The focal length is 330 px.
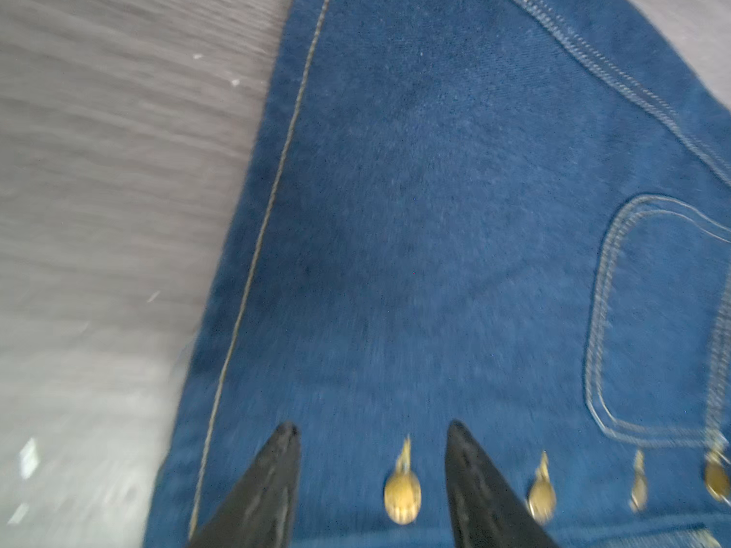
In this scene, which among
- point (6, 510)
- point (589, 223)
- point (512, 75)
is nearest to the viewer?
point (6, 510)

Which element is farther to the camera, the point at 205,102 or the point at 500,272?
the point at 500,272

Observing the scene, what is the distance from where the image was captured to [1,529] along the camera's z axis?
0.371ft

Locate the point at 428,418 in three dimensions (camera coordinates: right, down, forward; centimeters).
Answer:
(3.0, 6.3, 15.6)

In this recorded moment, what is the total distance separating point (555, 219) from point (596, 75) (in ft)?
0.262

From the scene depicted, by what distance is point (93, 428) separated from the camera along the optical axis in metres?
0.119

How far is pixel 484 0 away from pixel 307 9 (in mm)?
86

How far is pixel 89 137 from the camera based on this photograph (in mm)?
112

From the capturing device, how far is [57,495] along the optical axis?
0.384ft

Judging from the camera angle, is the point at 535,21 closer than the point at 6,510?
No

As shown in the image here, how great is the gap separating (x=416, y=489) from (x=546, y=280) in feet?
0.379

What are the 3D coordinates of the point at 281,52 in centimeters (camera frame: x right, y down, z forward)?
(-3.4, -8.3, 12.7)

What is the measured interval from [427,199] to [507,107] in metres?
0.062

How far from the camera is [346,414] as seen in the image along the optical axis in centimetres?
14.4

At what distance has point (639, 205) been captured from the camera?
19.0 centimetres

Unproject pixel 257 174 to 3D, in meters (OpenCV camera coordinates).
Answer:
(-0.043, -0.037, 0.128)

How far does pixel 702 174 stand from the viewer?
0.207 meters

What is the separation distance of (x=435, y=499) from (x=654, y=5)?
28.8 centimetres

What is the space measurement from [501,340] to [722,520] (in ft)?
0.741

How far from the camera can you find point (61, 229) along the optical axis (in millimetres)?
111

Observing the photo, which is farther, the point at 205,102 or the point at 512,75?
the point at 512,75

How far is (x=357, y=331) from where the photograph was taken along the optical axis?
5.65 inches

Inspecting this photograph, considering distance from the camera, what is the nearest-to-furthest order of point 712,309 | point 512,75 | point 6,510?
point 6,510, point 512,75, point 712,309
